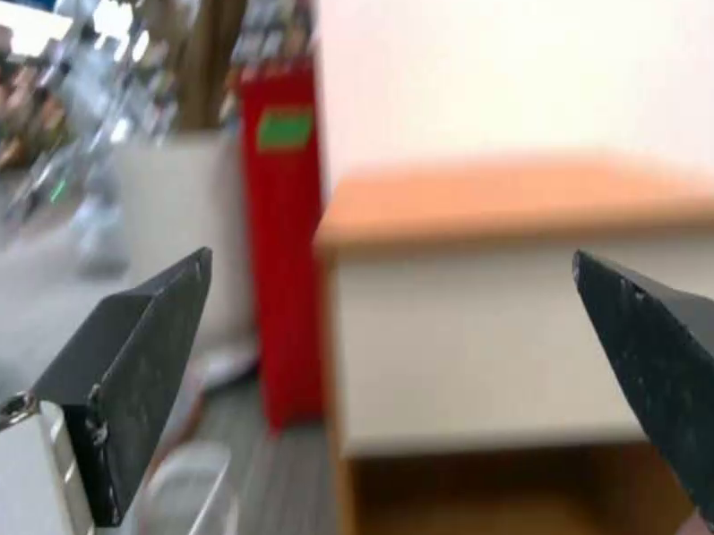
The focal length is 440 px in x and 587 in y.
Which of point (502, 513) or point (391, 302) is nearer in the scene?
point (391, 302)

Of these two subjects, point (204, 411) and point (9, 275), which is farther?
point (9, 275)

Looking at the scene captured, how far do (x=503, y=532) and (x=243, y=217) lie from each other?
27.58 inches

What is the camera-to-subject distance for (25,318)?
5.262 feet

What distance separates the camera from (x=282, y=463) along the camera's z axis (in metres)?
0.87

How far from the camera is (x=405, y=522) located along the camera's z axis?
644 millimetres

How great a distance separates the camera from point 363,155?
701mm

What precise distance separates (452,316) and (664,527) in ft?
1.20

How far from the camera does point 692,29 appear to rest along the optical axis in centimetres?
65.4

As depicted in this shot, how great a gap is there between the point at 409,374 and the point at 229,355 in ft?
2.42

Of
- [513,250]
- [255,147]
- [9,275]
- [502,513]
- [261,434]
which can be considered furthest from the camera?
[9,275]

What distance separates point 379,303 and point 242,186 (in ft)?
2.20

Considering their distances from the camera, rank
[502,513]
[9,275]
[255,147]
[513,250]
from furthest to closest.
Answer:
[9,275] → [255,147] → [502,513] → [513,250]

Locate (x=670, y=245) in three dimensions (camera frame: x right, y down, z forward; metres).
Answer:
(0.265, -0.014, 0.370)

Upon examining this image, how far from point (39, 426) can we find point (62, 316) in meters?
1.84

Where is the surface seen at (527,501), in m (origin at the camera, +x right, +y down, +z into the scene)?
(0.255, 0.264, 0.663)

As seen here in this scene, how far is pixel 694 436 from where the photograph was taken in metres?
0.08

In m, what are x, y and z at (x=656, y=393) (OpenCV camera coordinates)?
(0.063, 0.020, 0.092)

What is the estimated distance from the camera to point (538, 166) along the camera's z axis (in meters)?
0.62

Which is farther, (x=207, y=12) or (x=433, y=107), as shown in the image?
(x=207, y=12)

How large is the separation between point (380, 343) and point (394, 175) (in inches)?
12.54

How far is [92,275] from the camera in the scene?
1991mm

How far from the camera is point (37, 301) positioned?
1.74 m
